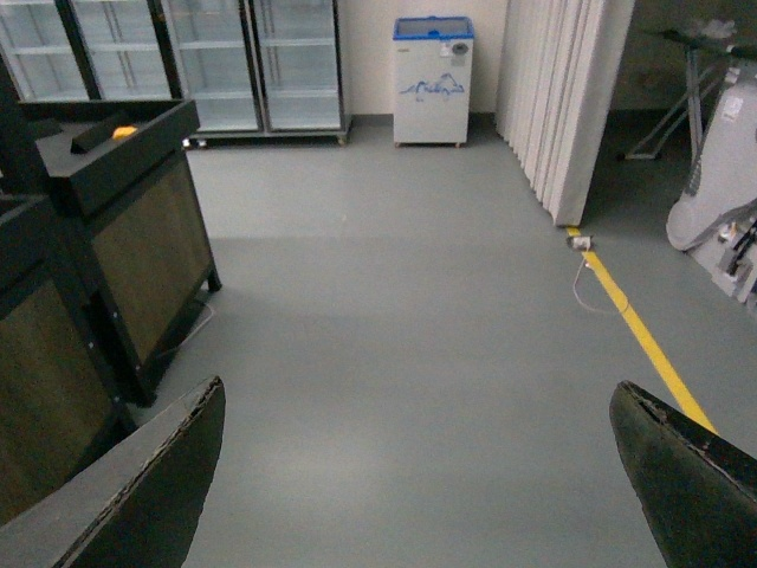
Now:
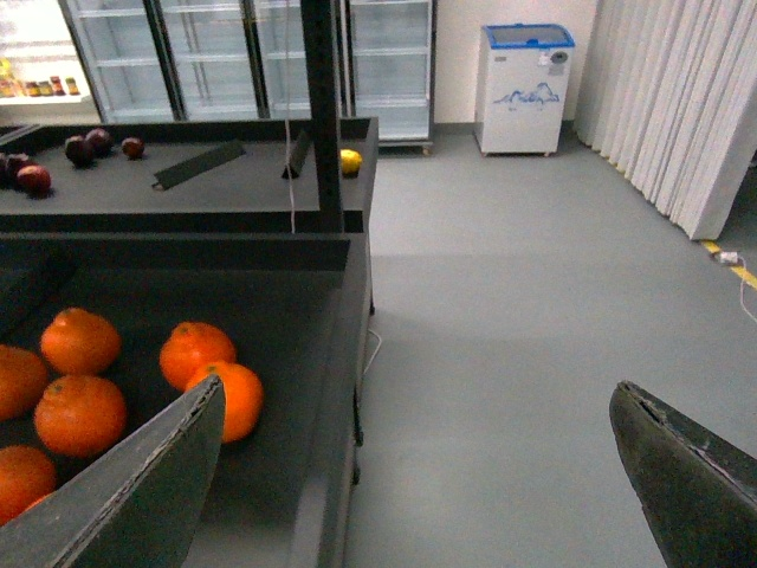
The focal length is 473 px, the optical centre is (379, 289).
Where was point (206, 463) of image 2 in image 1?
on the gripper
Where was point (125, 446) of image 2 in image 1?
on the gripper
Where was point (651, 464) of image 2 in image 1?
on the gripper
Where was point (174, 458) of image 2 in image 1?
on the gripper
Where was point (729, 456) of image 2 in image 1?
on the gripper
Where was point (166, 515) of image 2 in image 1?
on the gripper
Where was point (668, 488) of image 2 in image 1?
on the gripper
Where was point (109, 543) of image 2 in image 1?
on the gripper
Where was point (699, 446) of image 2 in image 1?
on the gripper
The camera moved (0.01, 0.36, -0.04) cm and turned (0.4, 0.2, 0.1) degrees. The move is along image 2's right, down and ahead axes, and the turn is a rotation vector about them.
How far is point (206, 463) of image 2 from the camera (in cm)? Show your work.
In image 1: it moves with the camera, so can't triangulate
Estimated depth ≈ 8.9 cm
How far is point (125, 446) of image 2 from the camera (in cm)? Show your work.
In image 1: it moves with the camera, so can't triangulate
Estimated depth ≈ 7.5 cm
